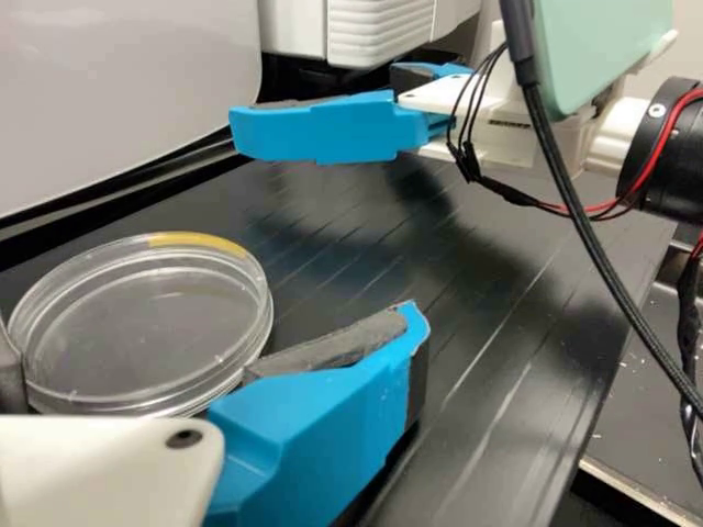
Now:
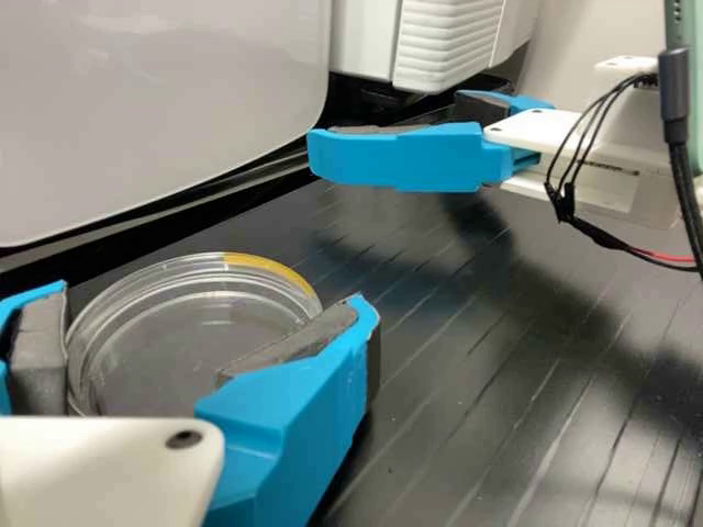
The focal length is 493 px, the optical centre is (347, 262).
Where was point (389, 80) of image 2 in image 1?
[324, 58]
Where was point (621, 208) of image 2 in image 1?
[526, 164]
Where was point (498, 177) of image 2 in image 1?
[414, 143]
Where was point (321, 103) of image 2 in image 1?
[256, 85]
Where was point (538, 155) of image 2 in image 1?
[454, 119]
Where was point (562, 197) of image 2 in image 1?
[464, 156]
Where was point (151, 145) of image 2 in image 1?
[71, 133]
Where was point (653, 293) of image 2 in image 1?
[574, 246]
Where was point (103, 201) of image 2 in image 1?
[26, 192]
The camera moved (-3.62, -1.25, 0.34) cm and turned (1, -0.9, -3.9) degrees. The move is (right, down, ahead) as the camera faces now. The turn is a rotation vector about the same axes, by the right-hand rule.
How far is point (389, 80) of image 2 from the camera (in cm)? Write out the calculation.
Match in image 1: (324, 58)
Lens distortion: small
With the camera's turn undone = (324, 58) rotated by (-1, 0.9, 3.9) degrees = (345, 67)
Shift in x = 345 - 389 = -44 px
Pixels from centre = 345 - 347 = -2 px
Depth = (focal length * move right - pixels from centre * move ahead) / shift = (493 * (-3.62) - (-2) * 0.34) / (-44) = (-1784.66 - (-0.68)) / (-44) = -1783.98 / (-44) = 40.5 cm
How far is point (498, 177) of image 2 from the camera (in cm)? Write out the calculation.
Match in image 1: (414, 143)
Lens distortion: small
With the camera's turn undone = (414, 143) rotated by (-1, 0.9, 3.9) degrees = (429, 157)
Shift in x = 429 - 498 = -69 px
Pixels from centre = 429 - 347 = 82 px
Depth = (focal length * move right - pixels from centre * move ahead) / shift = (493 * (-3.62) - 82 * 0.34) / (-69) = (-1784.66 - 27.88) / (-69) = -1812.54 / (-69) = 26.3 cm
